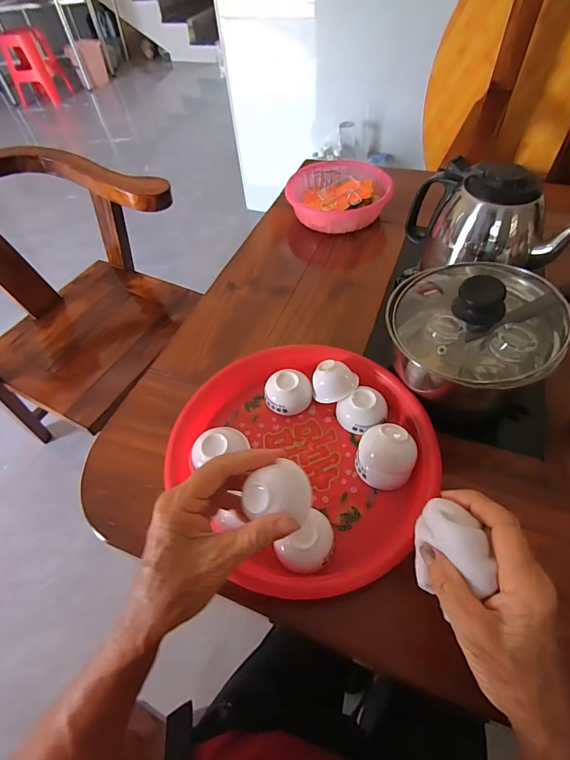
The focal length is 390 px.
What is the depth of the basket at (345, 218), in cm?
65.3
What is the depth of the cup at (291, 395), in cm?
42.9
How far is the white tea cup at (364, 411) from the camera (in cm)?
40.7
